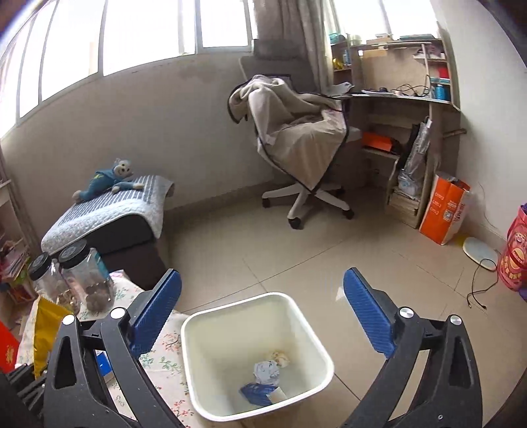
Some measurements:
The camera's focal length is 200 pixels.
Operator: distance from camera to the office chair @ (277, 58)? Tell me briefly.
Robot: Depth: 1042 mm.
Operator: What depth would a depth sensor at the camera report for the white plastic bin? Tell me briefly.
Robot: Depth: 389 mm.
